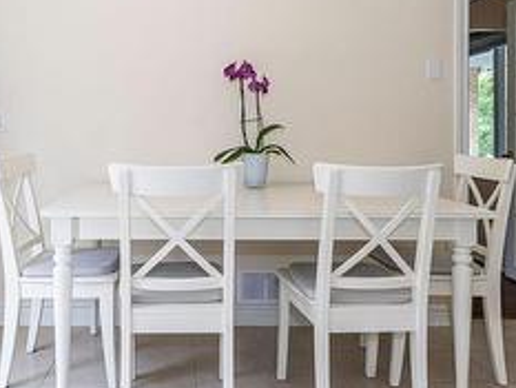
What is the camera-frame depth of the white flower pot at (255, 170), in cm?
298.2
